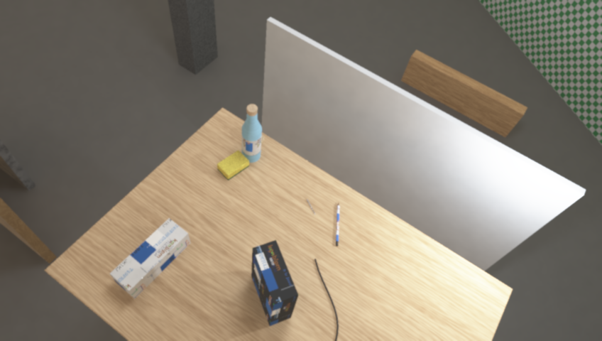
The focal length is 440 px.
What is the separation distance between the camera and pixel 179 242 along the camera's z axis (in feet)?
3.878

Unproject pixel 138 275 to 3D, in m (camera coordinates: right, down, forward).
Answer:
(-0.411, 0.266, 1.115)

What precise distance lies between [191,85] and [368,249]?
6.154 feet

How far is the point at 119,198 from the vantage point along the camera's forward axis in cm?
229.7

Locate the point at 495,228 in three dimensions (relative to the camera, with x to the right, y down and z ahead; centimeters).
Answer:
(67.4, 20.0, 152.9)

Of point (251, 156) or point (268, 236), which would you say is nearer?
point (268, 236)

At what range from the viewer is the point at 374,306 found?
1.206 metres

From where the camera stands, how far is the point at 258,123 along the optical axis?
1.288 meters

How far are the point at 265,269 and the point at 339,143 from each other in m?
0.805

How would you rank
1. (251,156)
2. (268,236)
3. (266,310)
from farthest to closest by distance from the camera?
(251,156)
(268,236)
(266,310)

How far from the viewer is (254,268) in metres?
1.113

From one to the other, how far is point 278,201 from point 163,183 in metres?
0.353

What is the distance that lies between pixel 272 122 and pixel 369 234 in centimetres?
76.2

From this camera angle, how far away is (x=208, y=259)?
1227 millimetres

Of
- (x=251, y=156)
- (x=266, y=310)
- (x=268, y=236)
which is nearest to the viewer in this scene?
(x=266, y=310)

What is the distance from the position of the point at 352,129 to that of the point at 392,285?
0.603 m

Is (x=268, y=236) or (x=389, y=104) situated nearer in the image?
(x=268, y=236)

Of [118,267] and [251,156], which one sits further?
[251,156]

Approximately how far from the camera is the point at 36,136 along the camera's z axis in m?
2.447

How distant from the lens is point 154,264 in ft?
3.725

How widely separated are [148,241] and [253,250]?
12.44 inches

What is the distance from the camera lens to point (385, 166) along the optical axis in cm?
164.7

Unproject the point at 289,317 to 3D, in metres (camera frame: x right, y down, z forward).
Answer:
(-0.029, 0.383, 1.153)
